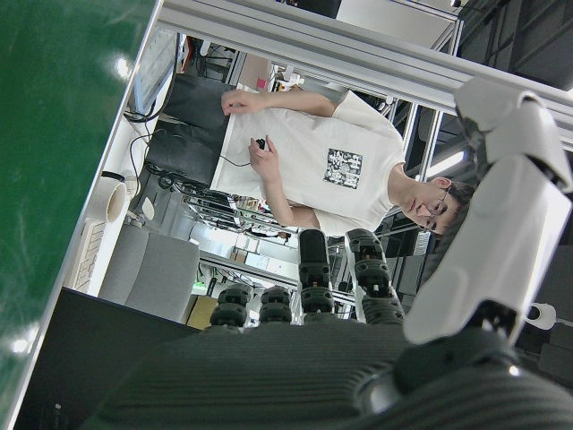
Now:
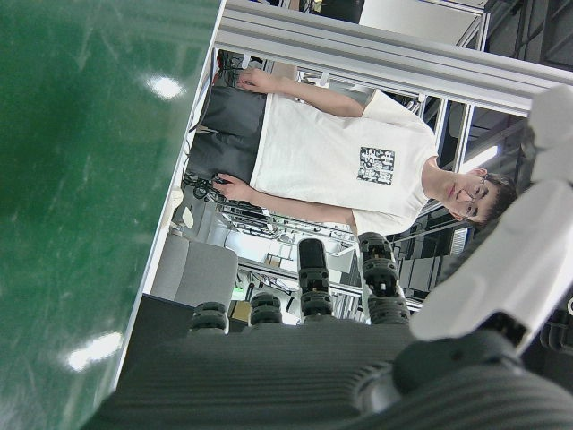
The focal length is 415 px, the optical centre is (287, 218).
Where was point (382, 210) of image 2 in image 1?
[348, 212]
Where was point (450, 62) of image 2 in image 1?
[422, 67]
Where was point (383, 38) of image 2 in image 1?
[354, 36]
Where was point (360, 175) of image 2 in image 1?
[326, 176]
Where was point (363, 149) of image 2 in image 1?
[331, 150]
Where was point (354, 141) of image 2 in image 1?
[322, 142]
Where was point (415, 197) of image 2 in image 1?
[380, 203]
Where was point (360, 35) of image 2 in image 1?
[330, 31]
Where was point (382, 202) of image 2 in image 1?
[348, 204]
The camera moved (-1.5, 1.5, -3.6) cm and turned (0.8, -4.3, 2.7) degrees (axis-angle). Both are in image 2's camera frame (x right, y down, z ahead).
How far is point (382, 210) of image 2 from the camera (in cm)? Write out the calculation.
In image 1: (348, 212)
Lens distortion: small
Corrected for the turn = (348, 212) rotated by (-0.8, 4.3, -2.7) degrees = (380, 214)
Disparity in y = 214 - 210 = 4 px, too small to triangulate
Depth ≈ 134.2 cm
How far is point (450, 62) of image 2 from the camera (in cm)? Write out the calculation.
In image 1: (422, 67)
Lens distortion: small
Corrected for the turn = (422, 67) rotated by (-0.8, 4.3, -2.7) degrees = (449, 62)
Disparity in x = 449 - 450 = -1 px, too small to triangulate
Depth ≈ 51.3 cm
